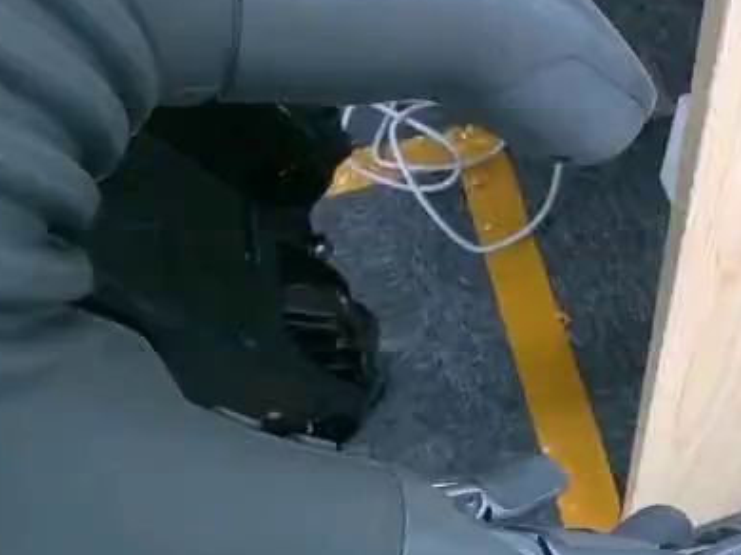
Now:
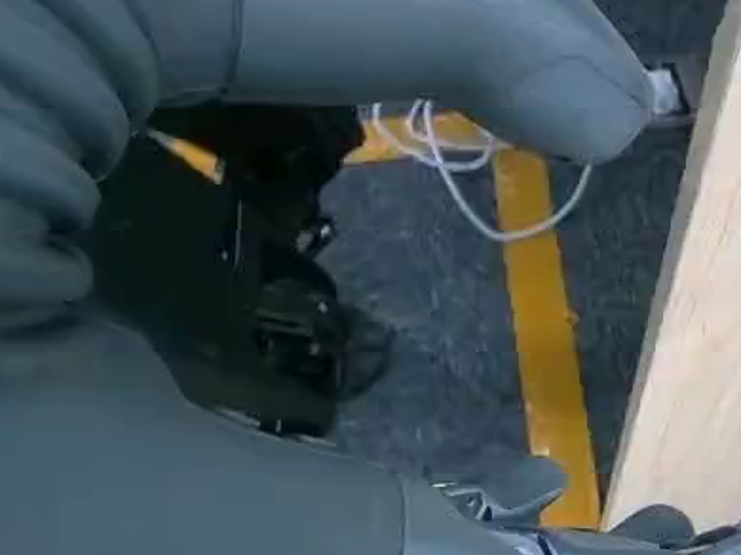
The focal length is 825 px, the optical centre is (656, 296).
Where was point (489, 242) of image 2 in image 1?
[471, 255]
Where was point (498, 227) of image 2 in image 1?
[478, 240]
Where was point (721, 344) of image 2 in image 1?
[728, 280]
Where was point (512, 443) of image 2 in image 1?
[520, 448]
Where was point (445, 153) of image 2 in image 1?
[416, 175]
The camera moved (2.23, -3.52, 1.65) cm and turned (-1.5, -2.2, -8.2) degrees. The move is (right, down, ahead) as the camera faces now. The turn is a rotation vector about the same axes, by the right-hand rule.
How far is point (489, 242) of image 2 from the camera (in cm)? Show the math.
In image 1: (471, 255)
Lens distortion: small
Without the rotation = (471, 255) rotated by (1.5, 2.2, 8.2) degrees = (513, 210)
Shift in y = 210 - 242 = -32 px
Pixels from centre = 210 - 296 = -86 px
Depth = (focal length * move down - pixels from centre * move ahead) / shift = (825 * (-3.52) - (-86) * 1.65) / (-32) = (-2904 - (-141.9)) / (-32) = -2762.1 / (-32) = 86.3 cm
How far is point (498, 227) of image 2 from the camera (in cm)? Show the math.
In image 1: (478, 240)
Lens distortion: small
Without the rotation = (478, 240) rotated by (1.5, 2.2, 8.2) degrees = (522, 196)
Shift in y = 196 - 227 = -31 px
Pixels from centre = 196 - 296 = -100 px
Depth = (focal length * move down - pixels from centre * move ahead) / shift = (825 * (-3.52) - (-100) * 1.65) / (-31) = (-2904 - (-165)) / (-31) = -2739 / (-31) = 88.4 cm
